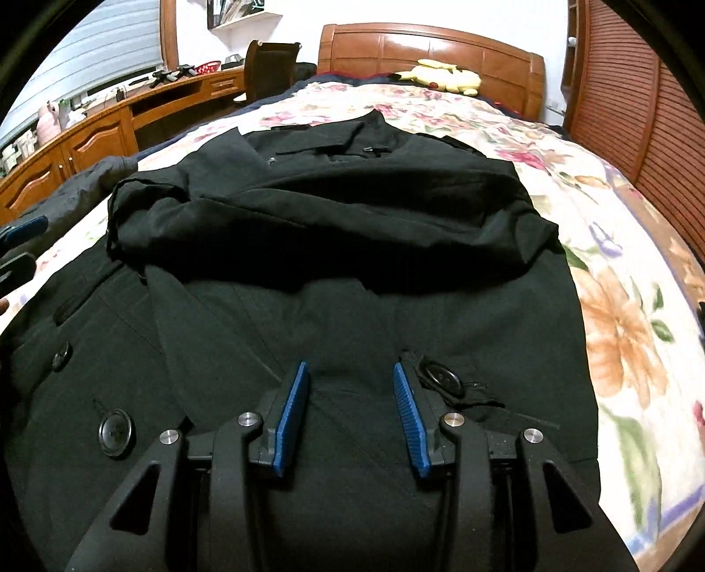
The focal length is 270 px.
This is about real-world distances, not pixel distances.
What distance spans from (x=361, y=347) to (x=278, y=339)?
4.5 centimetres

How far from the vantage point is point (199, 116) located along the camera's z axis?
1.226 m

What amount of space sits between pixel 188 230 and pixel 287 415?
13.3 centimetres

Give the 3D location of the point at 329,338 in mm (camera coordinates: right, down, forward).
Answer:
(-10, 27, 141)

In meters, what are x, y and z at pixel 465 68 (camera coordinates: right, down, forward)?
(0.675, -1.255, 1.122)

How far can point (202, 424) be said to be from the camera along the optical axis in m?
0.101

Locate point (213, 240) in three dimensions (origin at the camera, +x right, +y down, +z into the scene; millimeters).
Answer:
(-85, -28, 157)

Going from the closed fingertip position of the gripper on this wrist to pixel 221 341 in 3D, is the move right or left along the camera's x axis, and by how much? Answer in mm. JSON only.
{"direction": "left", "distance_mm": 69}

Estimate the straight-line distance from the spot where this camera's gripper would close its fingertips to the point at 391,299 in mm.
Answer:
52

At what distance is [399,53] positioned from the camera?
46.27 inches

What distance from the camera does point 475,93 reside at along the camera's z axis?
3.741 feet

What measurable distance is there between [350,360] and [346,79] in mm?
1733

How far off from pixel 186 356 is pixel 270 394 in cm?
6.8

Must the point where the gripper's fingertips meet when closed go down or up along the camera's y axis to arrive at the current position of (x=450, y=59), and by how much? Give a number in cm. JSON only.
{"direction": "up", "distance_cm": 134.8}

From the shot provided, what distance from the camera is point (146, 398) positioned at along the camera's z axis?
0.113m

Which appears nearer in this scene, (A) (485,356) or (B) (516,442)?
(B) (516,442)

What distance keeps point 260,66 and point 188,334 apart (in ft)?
4.637

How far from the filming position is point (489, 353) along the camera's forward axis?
143 millimetres

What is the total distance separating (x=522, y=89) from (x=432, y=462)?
1.870 m

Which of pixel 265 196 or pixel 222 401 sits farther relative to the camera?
pixel 265 196

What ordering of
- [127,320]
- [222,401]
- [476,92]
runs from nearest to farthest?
[222,401] < [127,320] < [476,92]

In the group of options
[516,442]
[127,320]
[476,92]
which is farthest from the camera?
[476,92]

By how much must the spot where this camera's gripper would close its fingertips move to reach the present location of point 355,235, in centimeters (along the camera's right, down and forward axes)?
(0.2, -6.5, 2.6)

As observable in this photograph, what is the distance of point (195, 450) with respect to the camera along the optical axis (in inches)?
2.37

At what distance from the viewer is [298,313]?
155 millimetres

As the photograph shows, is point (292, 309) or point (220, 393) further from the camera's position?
point (292, 309)

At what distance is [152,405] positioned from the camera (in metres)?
0.112
